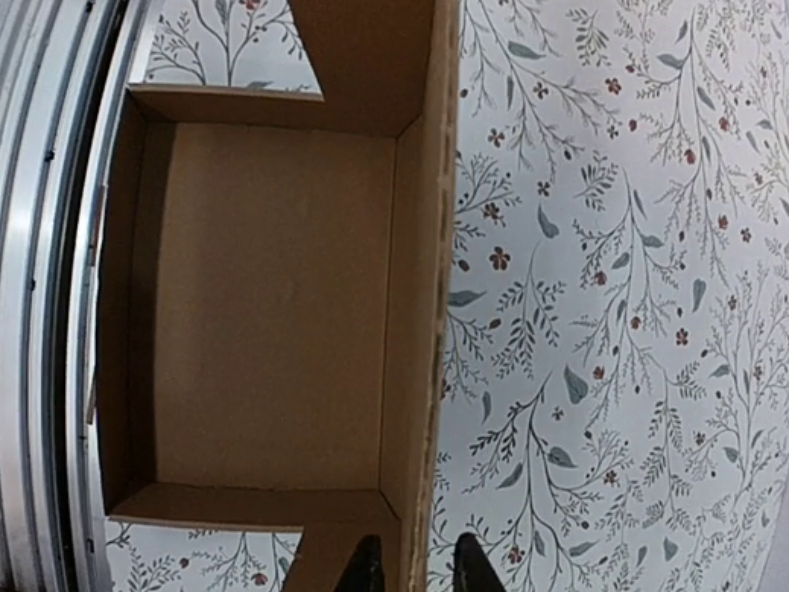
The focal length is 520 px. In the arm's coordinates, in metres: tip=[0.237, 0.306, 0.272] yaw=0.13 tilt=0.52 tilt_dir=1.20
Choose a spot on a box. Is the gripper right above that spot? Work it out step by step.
Box: at (278, 230)
Going straight down, the gripper lands at: (312, 375)
Error right in the image ≈ -0.021 m
Error up in the image ≈ 0.097 m
Image right, in the arm's axes = (cos(yaw), sin(yaw)) = (cos(0.13), sin(0.13)) = (0.992, 0.130)
Image up, in the arm's axes = (-sin(yaw), cos(yaw)) = (-0.130, 0.992)
Move = error right × image right + error up × image up = -0.021 × (0.992, 0.130) + 0.097 × (-0.130, 0.992) = (-0.033, 0.093) m
New position = tip + move = (0.237, 0.306) + (-0.033, 0.093) = (0.204, 0.399) m
Distance to move = √((-0.033)² + 0.093²) = 0.099 m
Lined up (within 0.02 m)? 0.099 ≥ 0.02, so no
